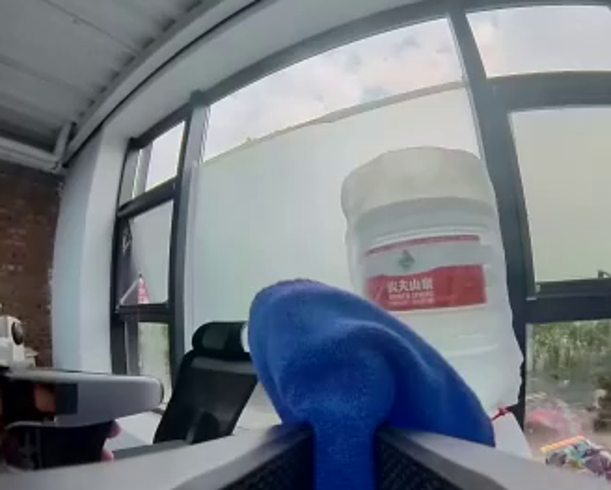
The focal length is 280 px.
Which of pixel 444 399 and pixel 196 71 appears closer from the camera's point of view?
pixel 444 399

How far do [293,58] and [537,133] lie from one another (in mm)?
1370

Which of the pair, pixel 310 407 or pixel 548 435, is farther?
pixel 548 435

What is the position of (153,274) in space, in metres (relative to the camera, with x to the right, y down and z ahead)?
(-1.114, 0.192, 1.979)

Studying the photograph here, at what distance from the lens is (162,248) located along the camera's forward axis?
6.418 feet

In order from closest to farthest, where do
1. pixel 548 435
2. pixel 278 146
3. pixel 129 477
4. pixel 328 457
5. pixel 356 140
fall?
1. pixel 129 477
2. pixel 328 457
3. pixel 548 435
4. pixel 356 140
5. pixel 278 146

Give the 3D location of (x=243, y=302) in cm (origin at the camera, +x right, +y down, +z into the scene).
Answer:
(-33.0, 29.4, 144.7)

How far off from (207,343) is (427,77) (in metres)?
1.574

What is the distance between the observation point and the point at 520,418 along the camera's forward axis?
62.1 centimetres

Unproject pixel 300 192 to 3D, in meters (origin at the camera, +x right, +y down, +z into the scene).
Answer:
(-0.025, -0.251, 1.369)

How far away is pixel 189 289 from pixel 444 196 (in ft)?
5.275

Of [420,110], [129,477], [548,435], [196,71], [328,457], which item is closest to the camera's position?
[129,477]

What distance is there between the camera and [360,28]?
136.8cm

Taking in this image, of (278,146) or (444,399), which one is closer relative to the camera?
(444,399)

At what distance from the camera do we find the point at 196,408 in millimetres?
1018

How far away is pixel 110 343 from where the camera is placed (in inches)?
79.90

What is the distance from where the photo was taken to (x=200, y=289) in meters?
1.630

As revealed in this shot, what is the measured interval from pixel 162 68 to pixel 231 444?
2356mm

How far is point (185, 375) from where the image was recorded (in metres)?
1.191

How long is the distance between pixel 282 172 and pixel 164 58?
4.162ft

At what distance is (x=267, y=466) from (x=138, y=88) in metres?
2.586

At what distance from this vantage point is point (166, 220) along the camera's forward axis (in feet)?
6.506

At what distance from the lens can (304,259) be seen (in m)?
1.291
